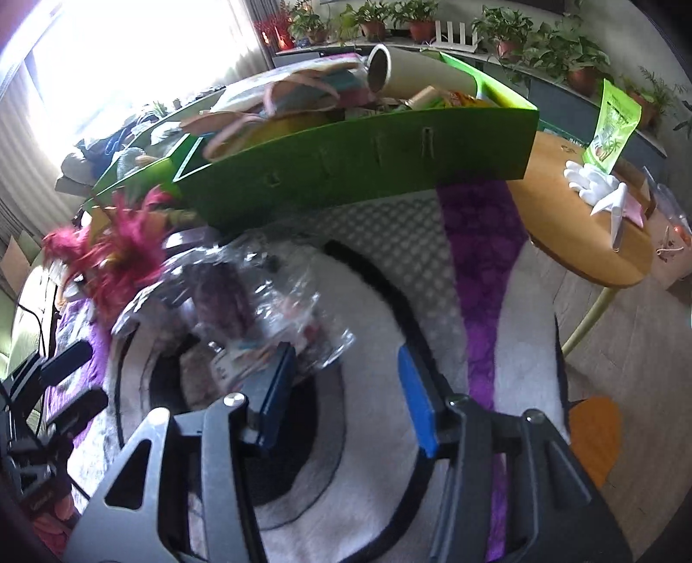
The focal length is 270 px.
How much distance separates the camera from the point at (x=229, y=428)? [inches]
Roughly 2.4 inches.

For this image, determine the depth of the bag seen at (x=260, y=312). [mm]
It's about 143 millimeters away.

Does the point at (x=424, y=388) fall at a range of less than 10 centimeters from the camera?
yep

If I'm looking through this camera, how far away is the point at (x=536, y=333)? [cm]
Maybe 11.5 centimeters.

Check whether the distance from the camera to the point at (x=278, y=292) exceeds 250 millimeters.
nope

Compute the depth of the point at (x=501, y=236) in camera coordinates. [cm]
I'd say 14.7 centimeters.

